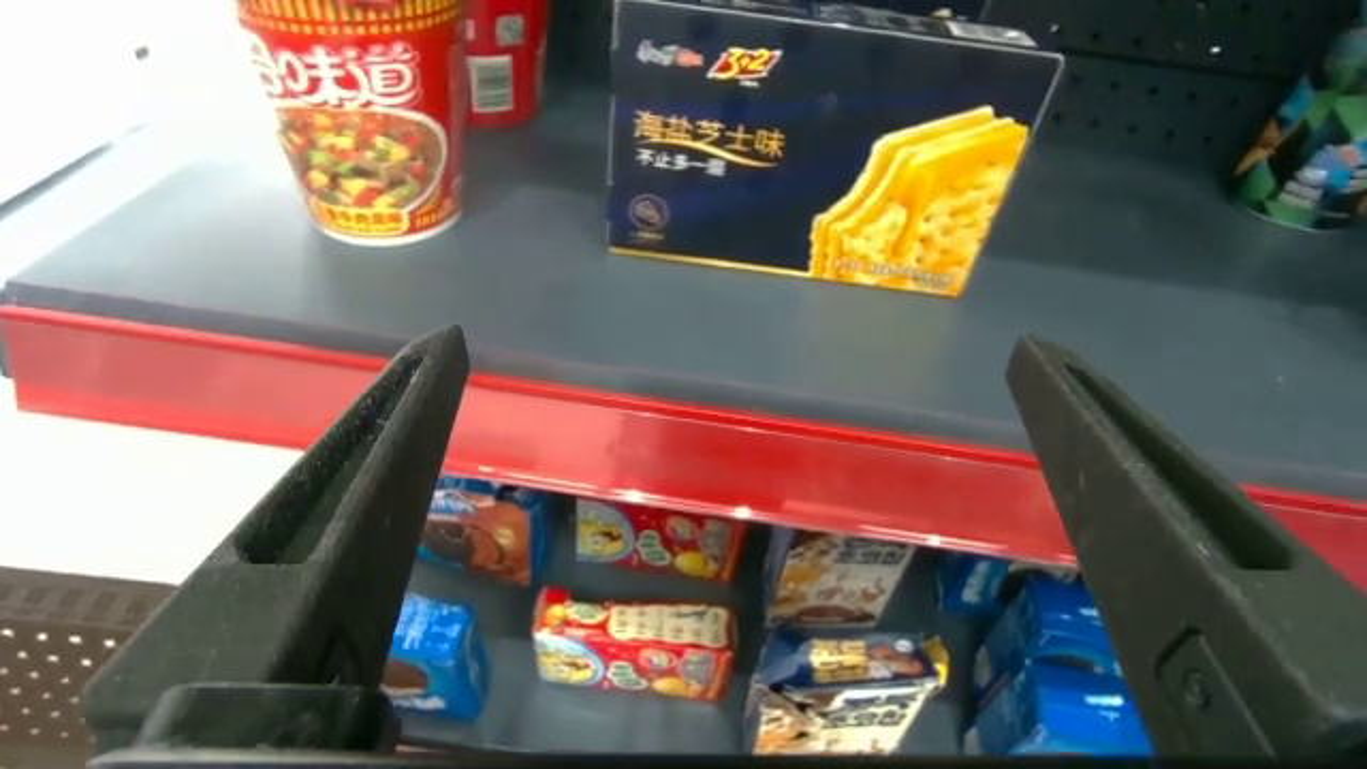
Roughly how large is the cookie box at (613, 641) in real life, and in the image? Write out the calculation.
Actual span ≈ 14.9 cm
Endpoints: (534, 633), (731, 655)
Span in the image = √((731 - 534)² + (655 - 633)²) = 198 px
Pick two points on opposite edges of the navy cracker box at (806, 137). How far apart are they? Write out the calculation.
Actual span ≈ 15.4 cm
Endpoints: (614, 113), (1018, 165)
Span in the image = √((1018 - 614)² + (165 - 113)²) = 407 px
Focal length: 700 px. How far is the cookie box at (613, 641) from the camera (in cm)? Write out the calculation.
Depth = focal length × actual span / span in the image = 700 × 14.9 / 198 = 52.7 cm
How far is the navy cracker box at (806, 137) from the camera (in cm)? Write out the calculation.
Depth = focal length × actual span / span in the image = 700 × 15.4 / 407 = 26.5 cm
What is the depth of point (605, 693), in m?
0.567
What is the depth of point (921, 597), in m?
0.653
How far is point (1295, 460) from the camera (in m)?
0.255
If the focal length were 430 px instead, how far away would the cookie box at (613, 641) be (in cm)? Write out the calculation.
Depth = focal length × actual span / span in the image = 430 × 14.9 / 198 = 32.4 cm
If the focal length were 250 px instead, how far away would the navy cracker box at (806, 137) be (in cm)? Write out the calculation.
Depth = focal length × actual span / span in the image = 250 × 15.4 / 407 = 9.5 cm
